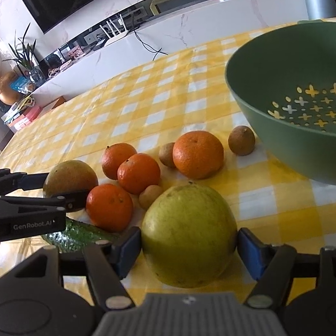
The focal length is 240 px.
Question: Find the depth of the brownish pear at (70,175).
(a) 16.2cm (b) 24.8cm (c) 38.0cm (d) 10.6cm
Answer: (b) 24.8cm

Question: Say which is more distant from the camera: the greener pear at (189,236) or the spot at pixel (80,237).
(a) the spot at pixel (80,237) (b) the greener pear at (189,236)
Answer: (a) the spot at pixel (80,237)

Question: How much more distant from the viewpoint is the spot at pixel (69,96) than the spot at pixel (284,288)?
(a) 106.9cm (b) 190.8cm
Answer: (b) 190.8cm

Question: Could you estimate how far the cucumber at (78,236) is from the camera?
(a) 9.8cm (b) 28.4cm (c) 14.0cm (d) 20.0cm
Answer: (d) 20.0cm

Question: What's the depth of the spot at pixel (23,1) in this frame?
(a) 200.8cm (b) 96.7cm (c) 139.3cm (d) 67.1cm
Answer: (c) 139.3cm

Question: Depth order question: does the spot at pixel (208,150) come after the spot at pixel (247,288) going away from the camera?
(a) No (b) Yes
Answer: (b) Yes

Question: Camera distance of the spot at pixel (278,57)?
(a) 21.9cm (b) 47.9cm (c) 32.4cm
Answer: (a) 21.9cm

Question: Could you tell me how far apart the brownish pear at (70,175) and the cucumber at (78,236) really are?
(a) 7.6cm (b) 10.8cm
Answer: (a) 7.6cm

